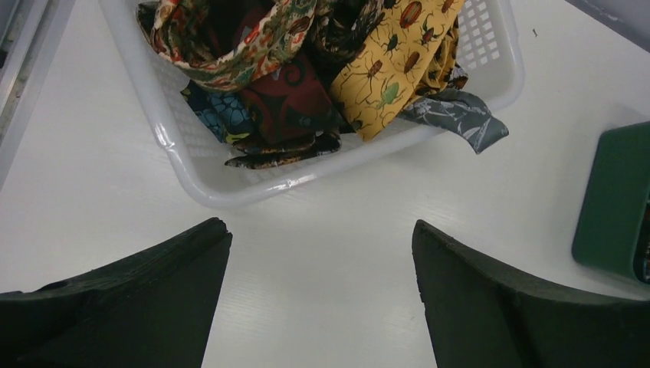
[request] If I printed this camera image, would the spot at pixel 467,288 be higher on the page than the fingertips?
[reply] no
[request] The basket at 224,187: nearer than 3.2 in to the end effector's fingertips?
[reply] no
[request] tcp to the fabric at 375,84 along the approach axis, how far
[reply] 5.6 in
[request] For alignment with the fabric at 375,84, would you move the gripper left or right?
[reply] right
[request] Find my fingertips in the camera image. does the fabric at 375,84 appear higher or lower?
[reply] higher
